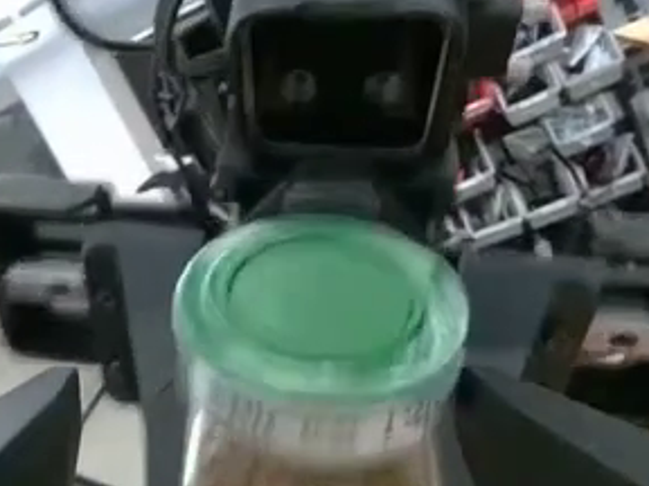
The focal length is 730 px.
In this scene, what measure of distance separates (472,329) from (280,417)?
7.2 cm

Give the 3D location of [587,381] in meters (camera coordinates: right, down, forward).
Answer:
(0.066, 0.036, 0.199)

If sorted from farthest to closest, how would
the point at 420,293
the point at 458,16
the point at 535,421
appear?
the point at 458,16 → the point at 420,293 → the point at 535,421

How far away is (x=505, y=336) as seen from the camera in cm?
15.9

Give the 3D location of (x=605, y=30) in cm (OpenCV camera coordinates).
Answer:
(71.2, -55.1, 206.4)

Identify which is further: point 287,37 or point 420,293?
point 287,37

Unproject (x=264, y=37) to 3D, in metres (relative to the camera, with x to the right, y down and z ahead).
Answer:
(-0.014, -0.045, 0.162)

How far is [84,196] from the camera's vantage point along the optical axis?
0.175 m

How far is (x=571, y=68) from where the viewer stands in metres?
2.057

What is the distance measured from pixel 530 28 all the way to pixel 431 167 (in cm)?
200.5

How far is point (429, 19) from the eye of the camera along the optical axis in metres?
0.156

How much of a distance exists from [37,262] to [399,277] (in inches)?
4.32

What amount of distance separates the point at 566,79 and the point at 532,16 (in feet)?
0.612

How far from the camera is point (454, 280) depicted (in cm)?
11.7

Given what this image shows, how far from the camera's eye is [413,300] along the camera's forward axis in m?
0.112

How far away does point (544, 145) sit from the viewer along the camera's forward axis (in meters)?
2.183

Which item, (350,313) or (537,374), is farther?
(537,374)

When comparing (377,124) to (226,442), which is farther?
(377,124)

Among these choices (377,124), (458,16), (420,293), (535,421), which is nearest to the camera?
(535,421)

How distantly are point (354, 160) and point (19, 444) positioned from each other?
12.4 cm

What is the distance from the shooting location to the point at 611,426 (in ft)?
0.291

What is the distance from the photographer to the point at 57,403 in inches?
3.46

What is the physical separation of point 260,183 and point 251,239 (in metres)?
0.064
